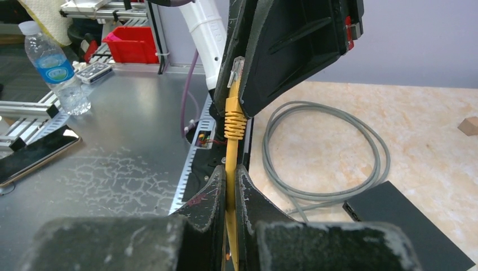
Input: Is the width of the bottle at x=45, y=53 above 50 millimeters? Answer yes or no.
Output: yes
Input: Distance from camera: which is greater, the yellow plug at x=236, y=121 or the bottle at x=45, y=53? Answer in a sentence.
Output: Checking the yellow plug at x=236, y=121 against the bottle at x=45, y=53, the farther from the camera turns out to be the bottle.
